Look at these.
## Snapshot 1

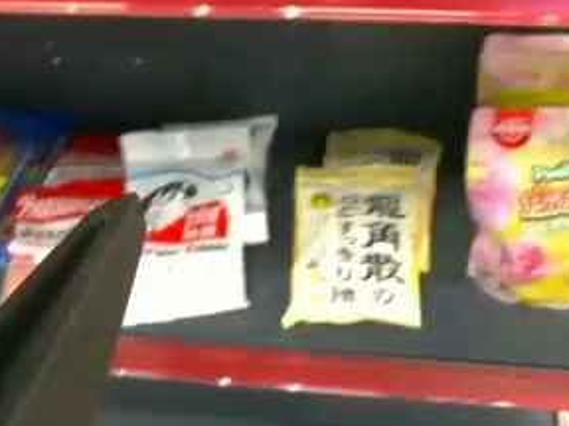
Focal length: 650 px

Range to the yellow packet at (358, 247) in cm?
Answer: Somewhere near 65 centimetres.
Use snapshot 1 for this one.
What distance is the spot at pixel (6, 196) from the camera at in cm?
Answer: The spot at pixel (6, 196) sits about 75 centimetres away.
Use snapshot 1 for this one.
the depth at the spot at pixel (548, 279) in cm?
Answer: The depth is 59 centimetres.
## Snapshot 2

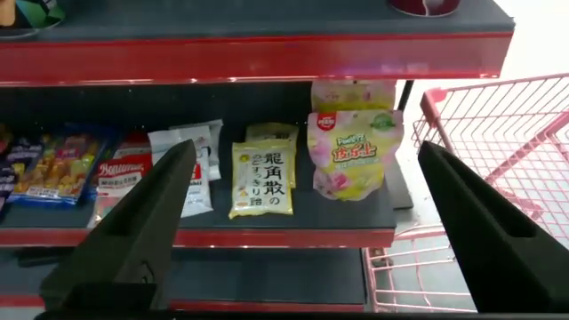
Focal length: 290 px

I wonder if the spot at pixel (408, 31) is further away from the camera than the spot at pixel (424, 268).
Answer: no
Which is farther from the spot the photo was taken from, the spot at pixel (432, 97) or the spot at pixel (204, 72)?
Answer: The spot at pixel (432, 97), by depth.
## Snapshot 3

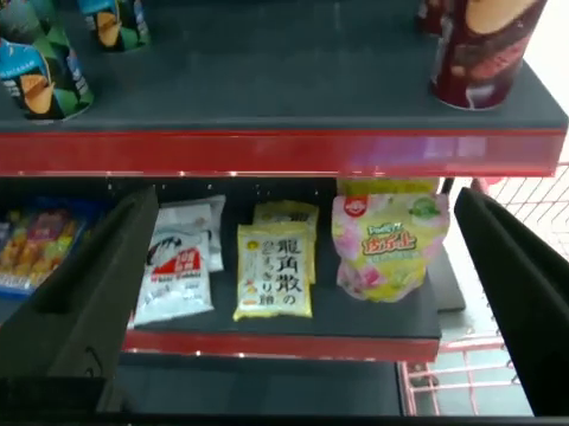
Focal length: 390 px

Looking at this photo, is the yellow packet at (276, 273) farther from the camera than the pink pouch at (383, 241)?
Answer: yes
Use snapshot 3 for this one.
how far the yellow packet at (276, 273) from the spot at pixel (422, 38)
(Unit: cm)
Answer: Around 44 centimetres.
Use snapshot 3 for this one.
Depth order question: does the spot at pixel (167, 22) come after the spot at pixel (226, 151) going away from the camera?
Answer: yes
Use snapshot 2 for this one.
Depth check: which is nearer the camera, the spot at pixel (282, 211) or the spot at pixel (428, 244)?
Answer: The spot at pixel (282, 211) is closest.
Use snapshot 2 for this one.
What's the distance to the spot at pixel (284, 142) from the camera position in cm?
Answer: 69 centimetres.
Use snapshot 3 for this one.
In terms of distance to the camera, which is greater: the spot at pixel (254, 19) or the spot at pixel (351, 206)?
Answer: The spot at pixel (351, 206).
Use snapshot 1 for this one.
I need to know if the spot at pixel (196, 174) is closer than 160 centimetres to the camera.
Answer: yes
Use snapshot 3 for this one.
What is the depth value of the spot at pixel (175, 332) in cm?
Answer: Somewhere near 65 centimetres.
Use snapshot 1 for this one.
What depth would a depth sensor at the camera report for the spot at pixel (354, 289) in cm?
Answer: It's about 63 centimetres away.
